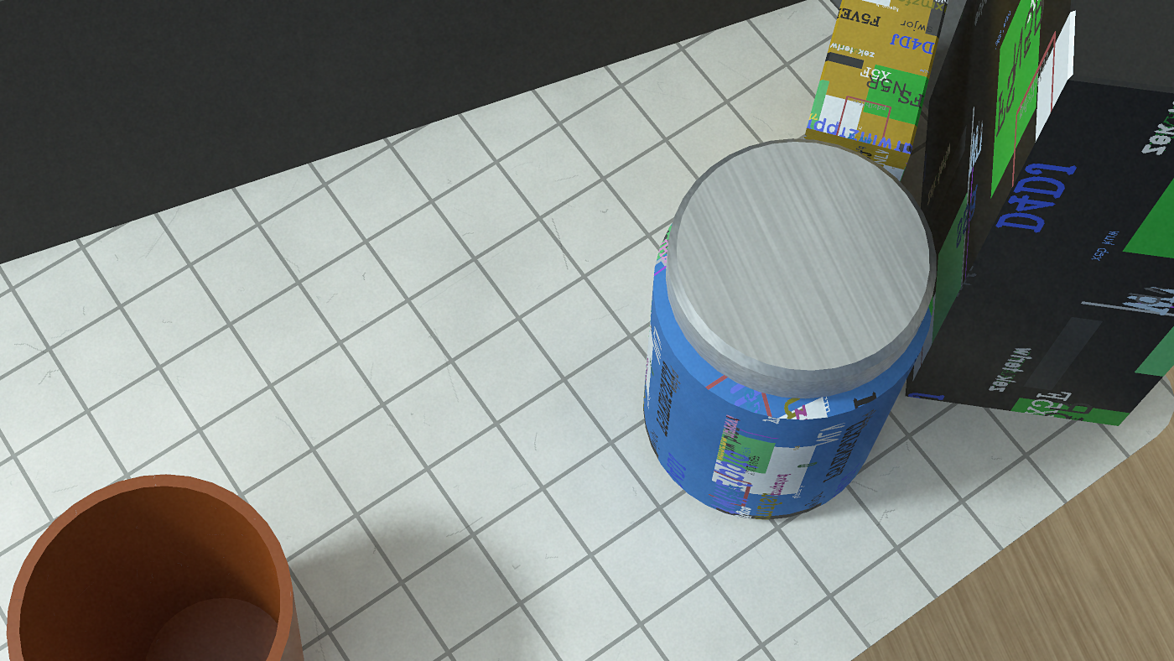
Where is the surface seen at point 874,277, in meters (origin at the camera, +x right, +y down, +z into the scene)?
(0.067, -0.012, 0.375)

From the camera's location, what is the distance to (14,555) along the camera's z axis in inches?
18.25

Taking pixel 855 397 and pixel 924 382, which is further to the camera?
pixel 924 382

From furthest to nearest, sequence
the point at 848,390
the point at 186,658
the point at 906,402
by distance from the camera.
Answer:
the point at 906,402, the point at 186,658, the point at 848,390

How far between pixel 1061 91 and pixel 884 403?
102mm

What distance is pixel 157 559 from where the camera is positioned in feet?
1.392

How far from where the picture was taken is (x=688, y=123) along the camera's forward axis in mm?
518

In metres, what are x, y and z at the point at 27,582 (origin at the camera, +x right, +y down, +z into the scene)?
(-0.132, 0.060, 0.382)

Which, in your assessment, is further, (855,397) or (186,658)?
(186,658)

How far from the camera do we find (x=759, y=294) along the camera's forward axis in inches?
14.69

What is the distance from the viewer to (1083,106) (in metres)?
0.324

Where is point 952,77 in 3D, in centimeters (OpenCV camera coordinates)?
(10.8, -7.4, 47.5)

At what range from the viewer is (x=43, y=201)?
47.8cm

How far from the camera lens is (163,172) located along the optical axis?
1.598 feet

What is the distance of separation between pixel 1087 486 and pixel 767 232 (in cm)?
15.4

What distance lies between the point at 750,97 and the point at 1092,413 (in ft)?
0.480

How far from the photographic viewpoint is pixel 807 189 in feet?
1.258

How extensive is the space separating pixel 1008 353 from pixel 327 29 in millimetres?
209

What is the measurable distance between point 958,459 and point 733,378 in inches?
4.91

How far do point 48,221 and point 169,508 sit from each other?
0.130m

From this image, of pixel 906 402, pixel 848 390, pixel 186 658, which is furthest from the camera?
pixel 906 402

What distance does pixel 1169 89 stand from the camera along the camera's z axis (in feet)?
1.034

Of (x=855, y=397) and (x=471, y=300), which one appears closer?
(x=855, y=397)
